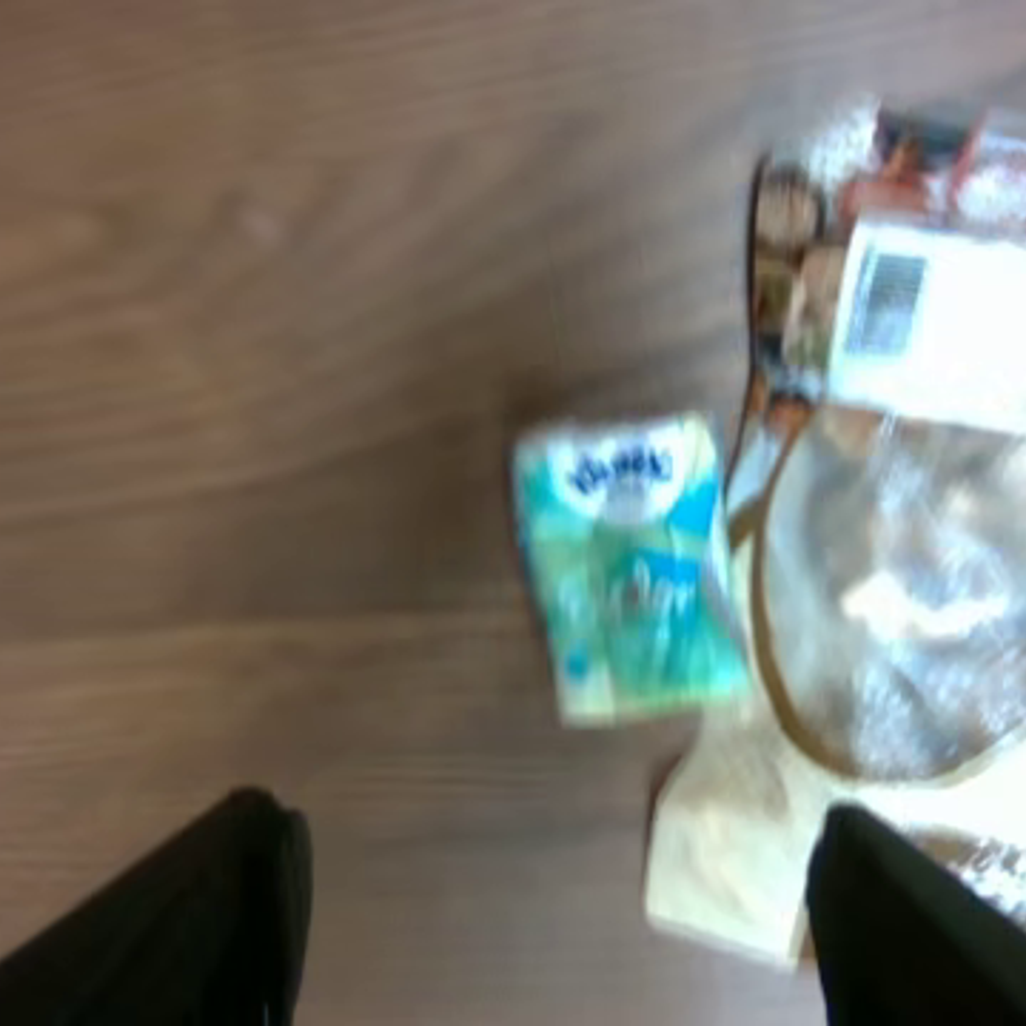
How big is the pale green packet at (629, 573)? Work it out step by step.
Actual size ≈ 7.3 cm
Edge pixels: (609, 424), (648, 712)
Size in pixels = √((648 - 609)² + (712 - 424)²) = 291 px
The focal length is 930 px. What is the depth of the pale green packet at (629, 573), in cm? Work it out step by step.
Depth = focal length × actual size / size in pixels = 930 × 7.3 / 291 = 23.3 cm
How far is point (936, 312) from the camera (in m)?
0.201
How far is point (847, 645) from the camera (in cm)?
23.7
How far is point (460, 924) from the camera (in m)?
0.290
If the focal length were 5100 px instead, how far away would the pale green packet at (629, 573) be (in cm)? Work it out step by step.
Depth = focal length × actual size / size in pixels = 5100 × 7.3 / 291 = 127.9 cm
